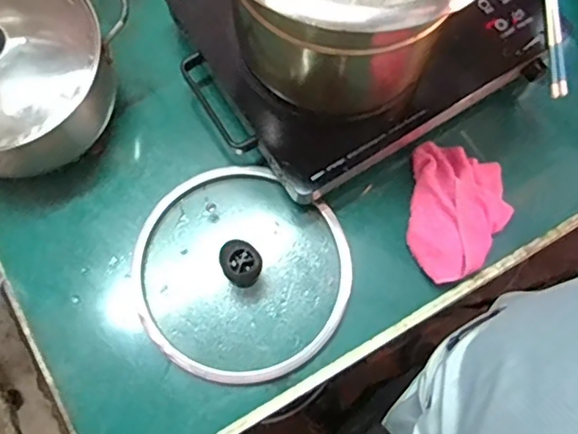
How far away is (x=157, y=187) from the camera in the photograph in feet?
2.266

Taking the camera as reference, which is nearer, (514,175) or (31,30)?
(31,30)

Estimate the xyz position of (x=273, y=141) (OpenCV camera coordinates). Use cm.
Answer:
(-2.0, -9.6, 72.3)

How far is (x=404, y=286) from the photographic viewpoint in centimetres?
66.8

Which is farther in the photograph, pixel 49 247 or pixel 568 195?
pixel 568 195

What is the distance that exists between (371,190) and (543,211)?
48.8 centimetres

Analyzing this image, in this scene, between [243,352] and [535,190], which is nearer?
[243,352]

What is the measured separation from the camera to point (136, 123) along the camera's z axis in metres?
0.711

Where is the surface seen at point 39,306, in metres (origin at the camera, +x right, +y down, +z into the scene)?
(-0.284, 0.101, 0.653)

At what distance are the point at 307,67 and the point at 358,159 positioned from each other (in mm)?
117

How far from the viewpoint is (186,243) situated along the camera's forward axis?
2.200 ft

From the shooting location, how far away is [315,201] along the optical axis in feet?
2.202

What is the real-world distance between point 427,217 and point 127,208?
1.165 feet

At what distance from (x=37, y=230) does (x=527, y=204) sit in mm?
806

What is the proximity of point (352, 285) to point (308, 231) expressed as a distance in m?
0.081

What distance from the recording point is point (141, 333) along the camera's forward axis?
0.631 m

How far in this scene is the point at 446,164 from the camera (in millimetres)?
689

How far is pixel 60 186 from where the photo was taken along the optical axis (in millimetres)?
689

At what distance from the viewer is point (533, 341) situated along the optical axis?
0.387 meters

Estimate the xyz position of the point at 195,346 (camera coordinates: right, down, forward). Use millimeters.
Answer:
(-103, 142, 630)

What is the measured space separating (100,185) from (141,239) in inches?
3.44

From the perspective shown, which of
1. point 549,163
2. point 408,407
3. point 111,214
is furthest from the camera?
point 549,163

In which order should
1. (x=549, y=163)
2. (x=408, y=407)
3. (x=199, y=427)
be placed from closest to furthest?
(x=408, y=407), (x=199, y=427), (x=549, y=163)
